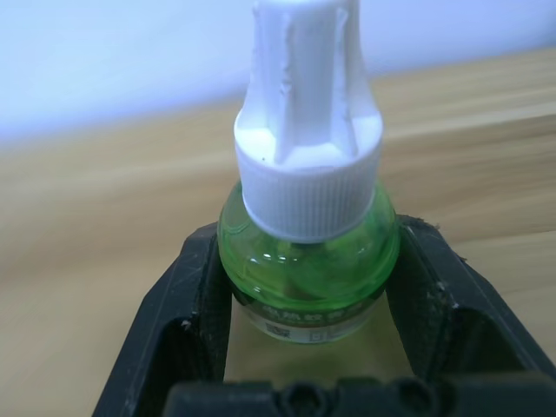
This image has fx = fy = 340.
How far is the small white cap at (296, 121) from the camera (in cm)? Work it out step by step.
Physical span ≈ 2.5 cm
Edges: (235, 121), (381, 121)
Span in the image = 381 - 235 = 146 px
Distance = focal length · physical span / span in the image = 340 · 2.5 / 146 = 5.8 cm
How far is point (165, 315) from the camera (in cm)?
6.1
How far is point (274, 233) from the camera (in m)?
0.06
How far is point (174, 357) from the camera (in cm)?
6.0
